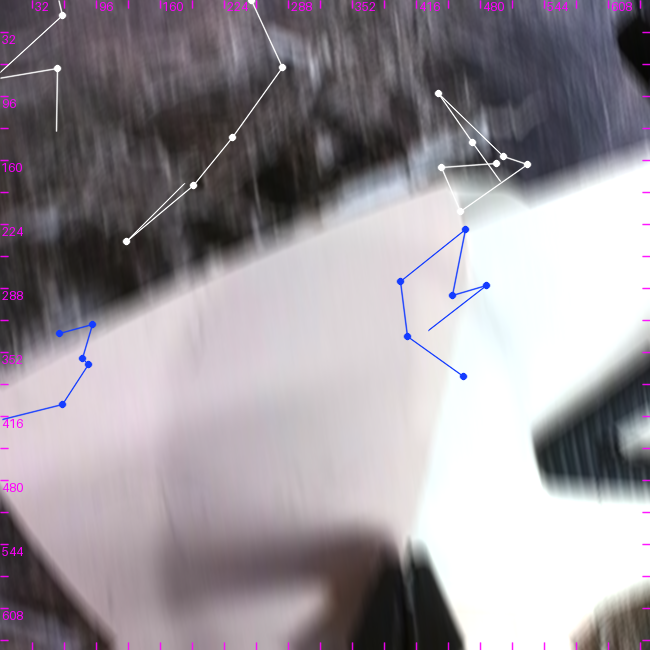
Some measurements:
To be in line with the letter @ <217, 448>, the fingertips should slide 3 cm left.
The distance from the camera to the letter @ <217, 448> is 8 cm.
